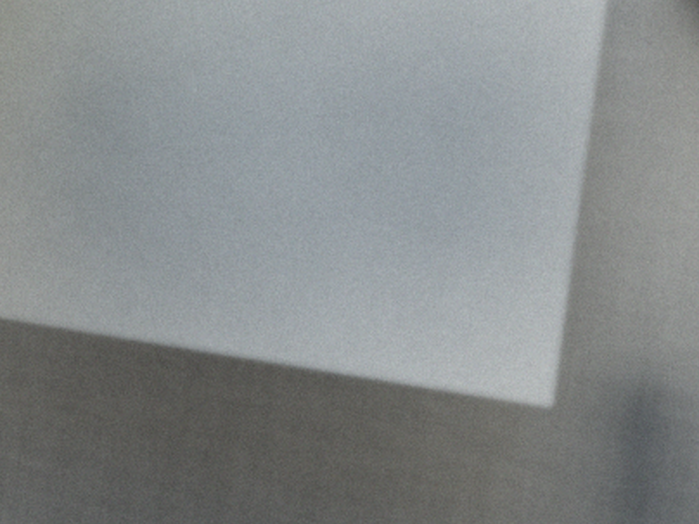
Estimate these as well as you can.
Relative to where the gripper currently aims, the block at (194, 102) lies 0.5 cm to the left and 4.1 cm up.
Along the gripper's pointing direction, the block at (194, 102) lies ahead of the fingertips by 1.4 cm.
